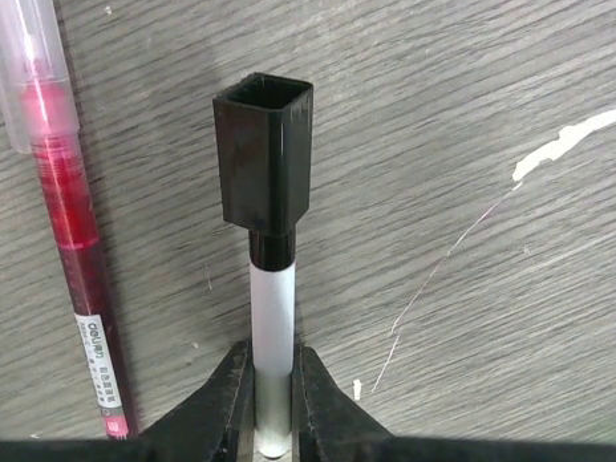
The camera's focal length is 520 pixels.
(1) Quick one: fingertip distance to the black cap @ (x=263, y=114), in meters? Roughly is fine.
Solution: Roughly 0.09 meters.
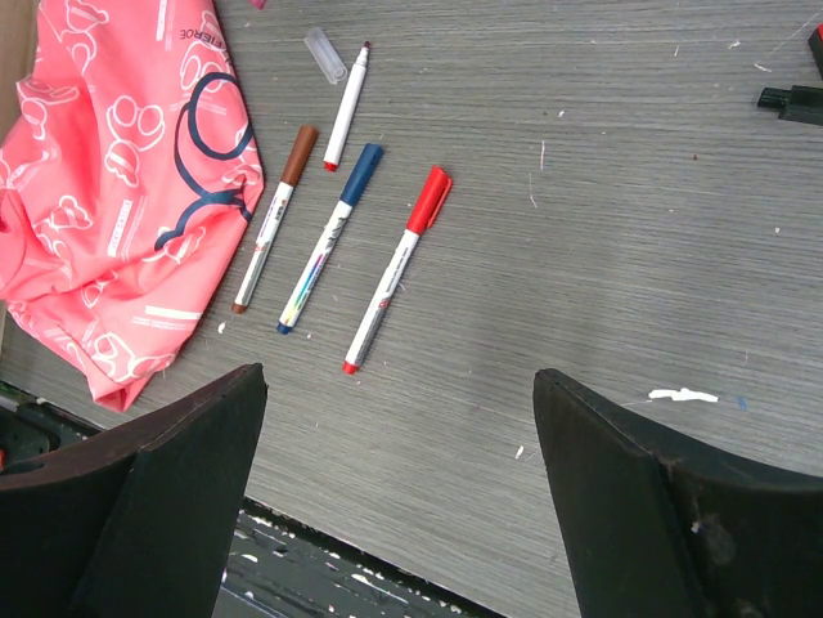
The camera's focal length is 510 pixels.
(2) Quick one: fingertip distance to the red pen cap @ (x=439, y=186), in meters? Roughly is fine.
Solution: Roughly 0.18 meters.
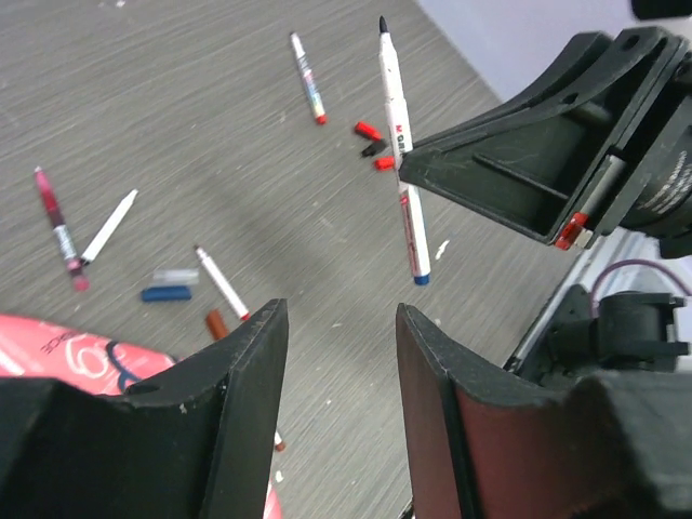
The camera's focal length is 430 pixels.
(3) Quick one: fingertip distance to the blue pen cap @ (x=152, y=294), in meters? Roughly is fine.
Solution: Roughly 0.28 meters.
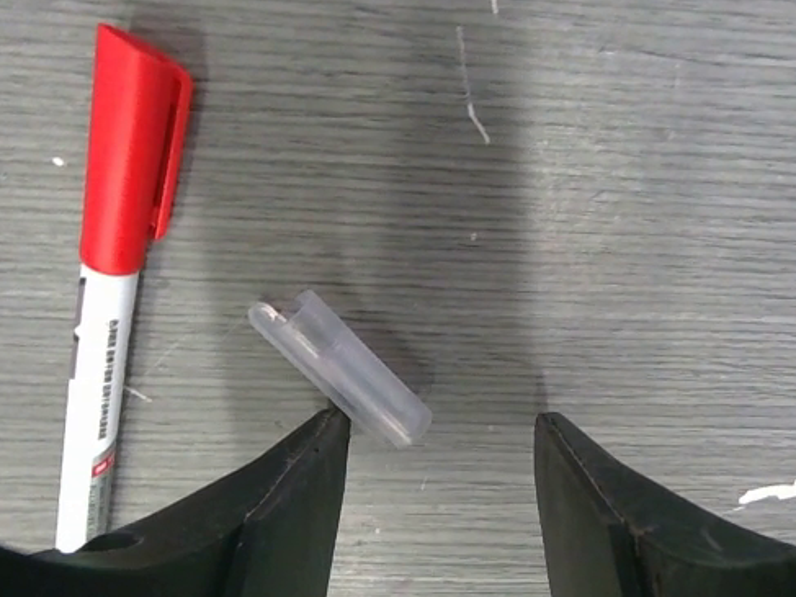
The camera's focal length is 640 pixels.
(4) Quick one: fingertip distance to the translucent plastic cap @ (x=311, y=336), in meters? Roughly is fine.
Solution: Roughly 0.04 meters.
